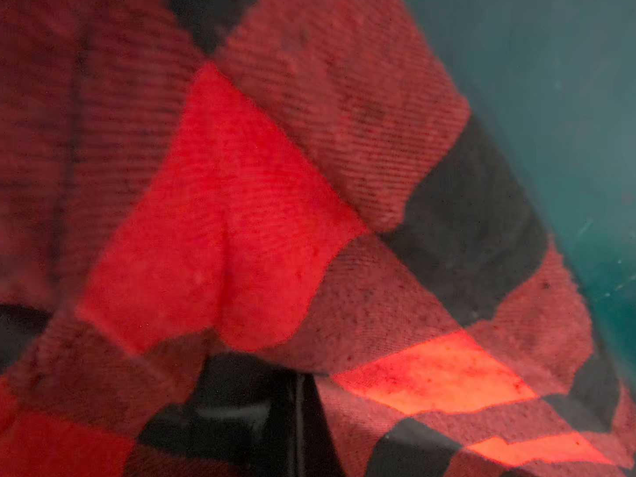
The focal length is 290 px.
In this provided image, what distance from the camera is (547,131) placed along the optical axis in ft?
0.255

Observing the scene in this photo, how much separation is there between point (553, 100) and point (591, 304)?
3.08 inches

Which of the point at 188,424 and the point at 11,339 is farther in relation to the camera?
the point at 188,424

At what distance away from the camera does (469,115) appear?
0.070m

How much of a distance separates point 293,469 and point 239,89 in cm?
8.1

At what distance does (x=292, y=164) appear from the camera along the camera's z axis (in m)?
0.059

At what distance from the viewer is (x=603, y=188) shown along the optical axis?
0.298 feet

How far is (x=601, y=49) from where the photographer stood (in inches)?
2.79

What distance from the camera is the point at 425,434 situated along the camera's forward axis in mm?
122

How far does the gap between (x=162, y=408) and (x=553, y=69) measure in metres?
0.120

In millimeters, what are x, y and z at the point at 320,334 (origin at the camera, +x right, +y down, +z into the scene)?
(0, 23, 79)

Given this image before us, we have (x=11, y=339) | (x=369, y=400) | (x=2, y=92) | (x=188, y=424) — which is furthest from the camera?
(x=369, y=400)

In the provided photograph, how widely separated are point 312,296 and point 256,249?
1.9cm

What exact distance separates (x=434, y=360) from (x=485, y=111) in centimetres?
6.8

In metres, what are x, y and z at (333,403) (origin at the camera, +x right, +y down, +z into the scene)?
(0.004, 0.049, 0.098)

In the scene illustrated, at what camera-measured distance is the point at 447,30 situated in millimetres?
61

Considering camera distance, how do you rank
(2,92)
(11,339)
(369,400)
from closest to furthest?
(2,92) → (11,339) → (369,400)

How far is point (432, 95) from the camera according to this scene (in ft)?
0.214

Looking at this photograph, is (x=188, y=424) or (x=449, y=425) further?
(x=449, y=425)

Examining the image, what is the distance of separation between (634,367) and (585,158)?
4.33 inches

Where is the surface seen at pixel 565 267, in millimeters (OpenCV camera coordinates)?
(78, 8, 101)

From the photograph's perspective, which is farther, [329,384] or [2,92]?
[329,384]

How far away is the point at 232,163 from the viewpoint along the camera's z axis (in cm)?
5.3
